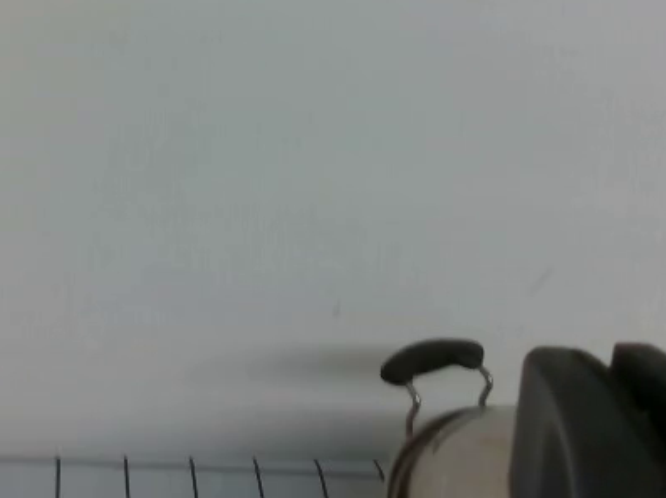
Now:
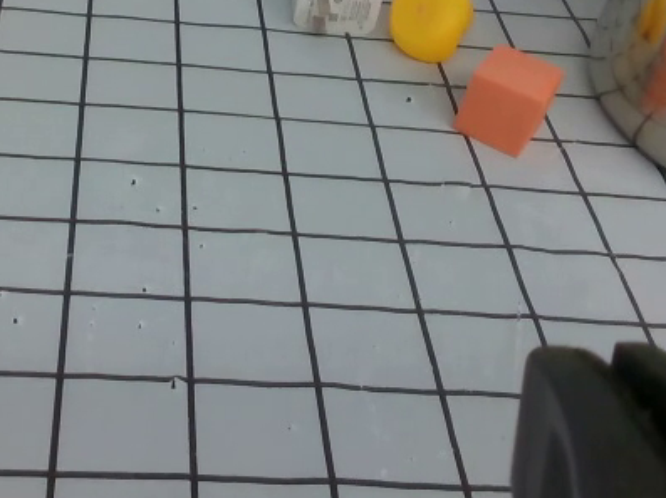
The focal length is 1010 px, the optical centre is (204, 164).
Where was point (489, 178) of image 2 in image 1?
out of view
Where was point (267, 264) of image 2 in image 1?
out of view
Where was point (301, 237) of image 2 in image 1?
out of view
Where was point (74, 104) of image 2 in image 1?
out of view
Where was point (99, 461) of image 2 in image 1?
out of view
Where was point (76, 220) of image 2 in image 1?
out of view
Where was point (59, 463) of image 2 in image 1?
out of view
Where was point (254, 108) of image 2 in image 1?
out of view
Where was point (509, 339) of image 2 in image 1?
out of view
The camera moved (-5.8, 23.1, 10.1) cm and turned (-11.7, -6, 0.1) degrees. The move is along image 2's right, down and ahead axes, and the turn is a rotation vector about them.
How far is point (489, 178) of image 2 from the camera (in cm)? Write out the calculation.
In image 1: out of view, so can't triangulate
Depth by eye ~ 51.6 cm
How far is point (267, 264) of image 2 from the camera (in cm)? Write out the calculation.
In image 1: out of view, so can't triangulate
Depth by eye ~ 45.1 cm
